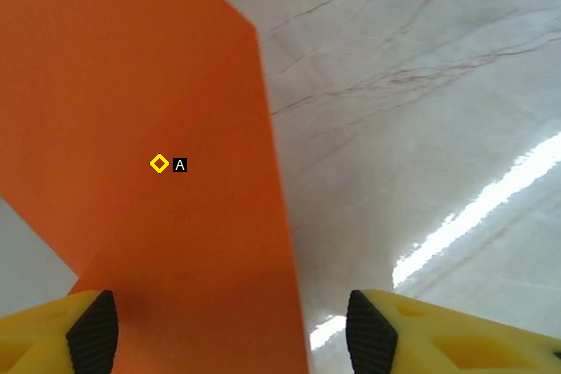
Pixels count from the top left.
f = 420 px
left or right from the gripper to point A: Left.
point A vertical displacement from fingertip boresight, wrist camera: Up by 1.3 cm.
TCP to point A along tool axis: 4.6 cm.
